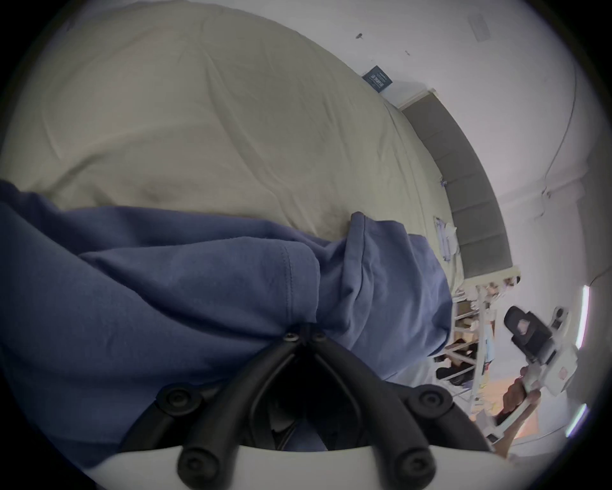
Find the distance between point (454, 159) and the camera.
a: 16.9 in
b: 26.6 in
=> b
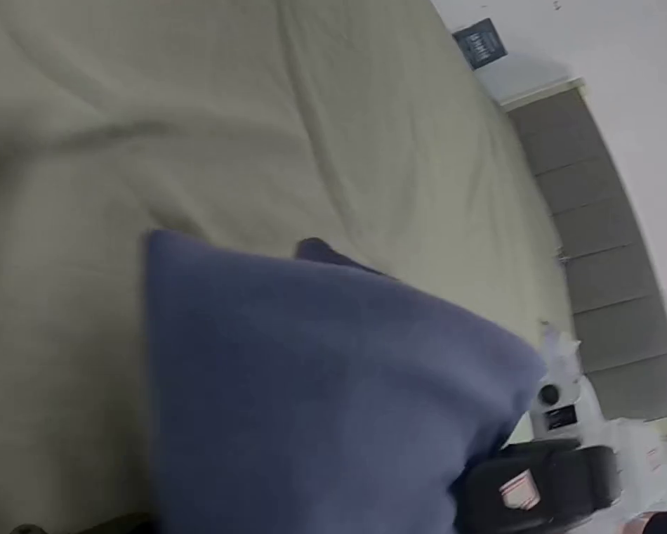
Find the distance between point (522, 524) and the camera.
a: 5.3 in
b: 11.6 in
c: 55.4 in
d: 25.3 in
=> a
